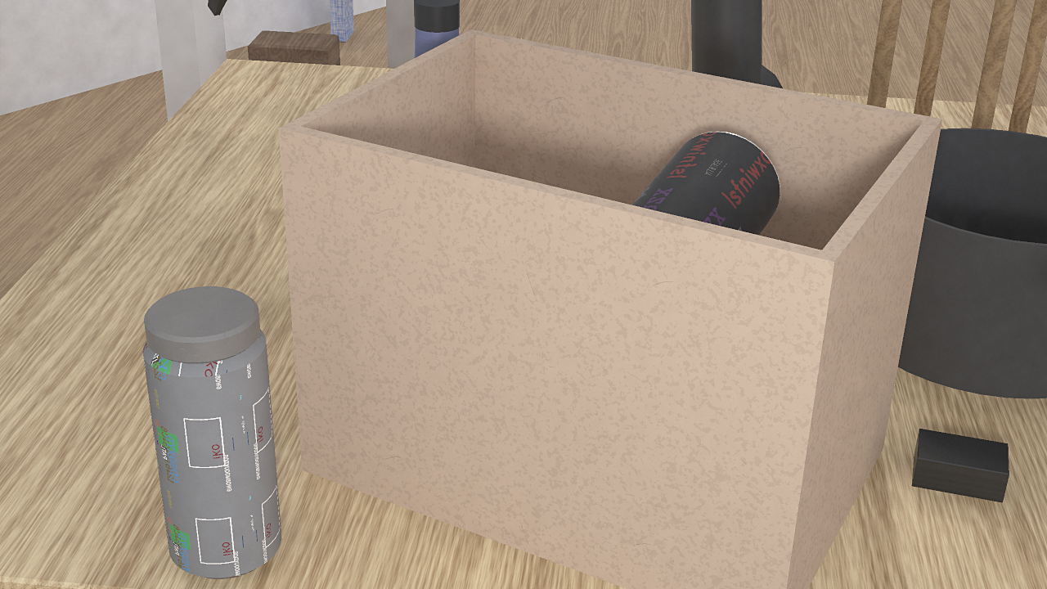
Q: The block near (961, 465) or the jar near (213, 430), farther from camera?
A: the block
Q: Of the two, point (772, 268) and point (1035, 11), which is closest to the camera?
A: point (772, 268)
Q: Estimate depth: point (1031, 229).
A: around 104.1 cm
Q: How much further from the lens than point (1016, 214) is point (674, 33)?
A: around 303.4 cm
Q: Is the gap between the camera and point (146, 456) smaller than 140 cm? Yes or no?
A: yes
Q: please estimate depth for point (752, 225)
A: around 73.8 cm
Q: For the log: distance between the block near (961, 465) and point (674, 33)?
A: around 339.8 cm
